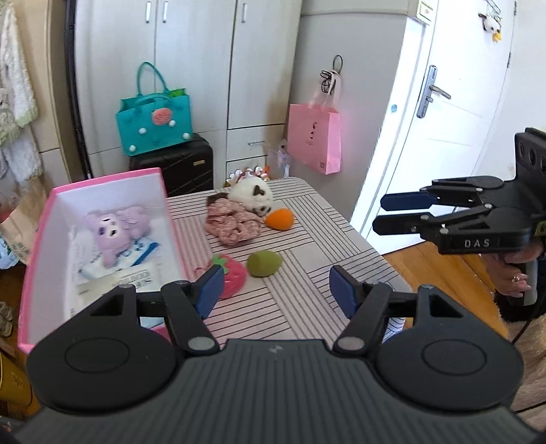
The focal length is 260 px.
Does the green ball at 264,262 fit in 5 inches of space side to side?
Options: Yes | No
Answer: Yes
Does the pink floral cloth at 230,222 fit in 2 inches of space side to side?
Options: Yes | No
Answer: No
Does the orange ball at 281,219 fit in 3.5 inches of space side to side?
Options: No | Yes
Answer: Yes
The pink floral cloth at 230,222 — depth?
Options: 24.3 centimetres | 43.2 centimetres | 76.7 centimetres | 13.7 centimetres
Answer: 43.2 centimetres
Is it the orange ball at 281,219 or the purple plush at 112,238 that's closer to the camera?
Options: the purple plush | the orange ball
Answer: the purple plush
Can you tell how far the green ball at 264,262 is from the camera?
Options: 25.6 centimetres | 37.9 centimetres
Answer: 37.9 centimetres
